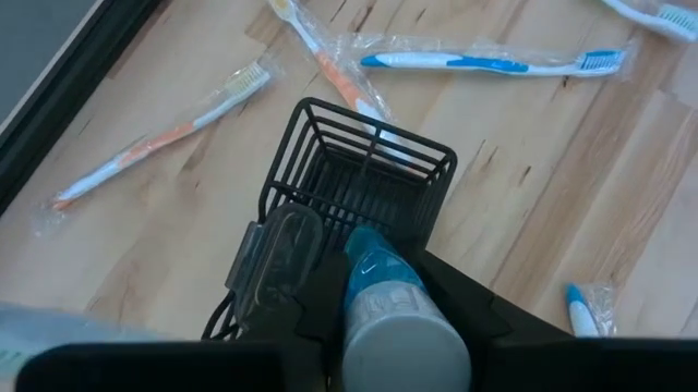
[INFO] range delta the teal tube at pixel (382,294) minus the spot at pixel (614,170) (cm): -17.4
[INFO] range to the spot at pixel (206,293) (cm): 24.5
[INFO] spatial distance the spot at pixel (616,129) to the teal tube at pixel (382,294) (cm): 26.4
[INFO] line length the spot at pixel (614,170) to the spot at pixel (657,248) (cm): 5.9
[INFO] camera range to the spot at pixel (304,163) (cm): 23.1
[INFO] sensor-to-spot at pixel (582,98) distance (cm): 25.3
